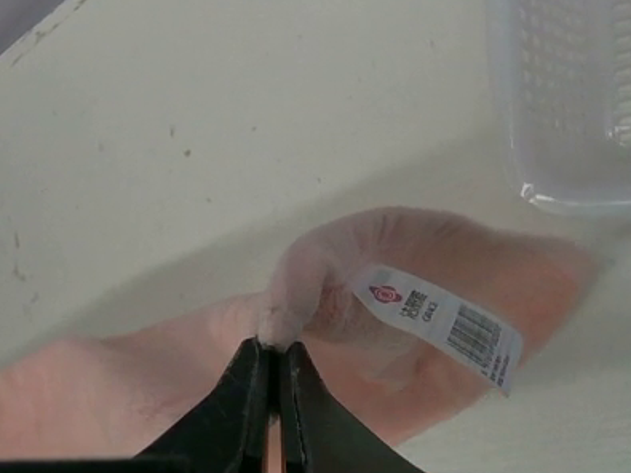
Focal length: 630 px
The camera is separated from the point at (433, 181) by 43.9 cm.
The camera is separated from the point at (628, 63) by 37.9 cm.
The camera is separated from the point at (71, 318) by 62.2 cm.
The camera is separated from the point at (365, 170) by 46.4 cm.
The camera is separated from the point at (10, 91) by 66.8 cm.
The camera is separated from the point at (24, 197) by 65.6 cm.
